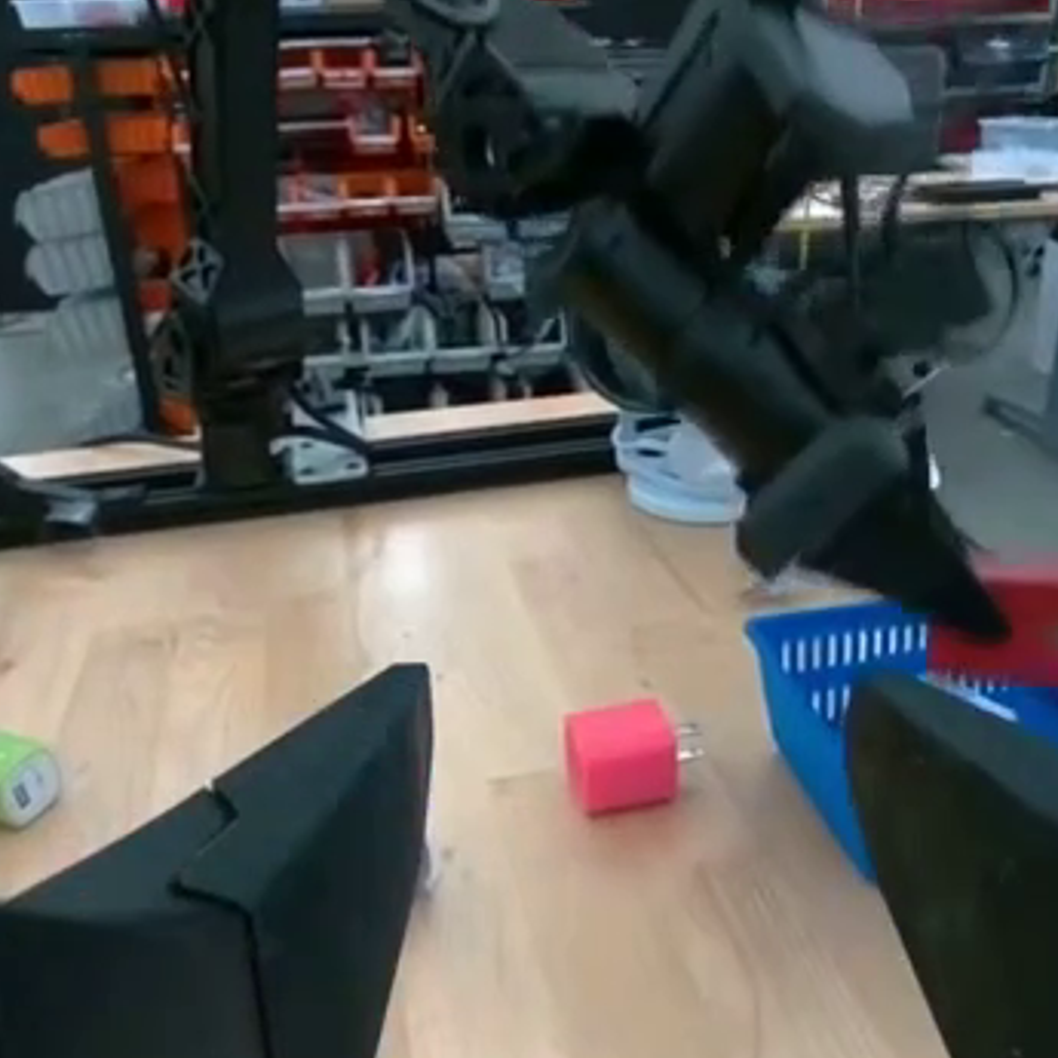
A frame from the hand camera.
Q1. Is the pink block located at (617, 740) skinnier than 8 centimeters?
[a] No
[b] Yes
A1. [b] Yes

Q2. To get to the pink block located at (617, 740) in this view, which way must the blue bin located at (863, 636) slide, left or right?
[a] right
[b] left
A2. [b] left

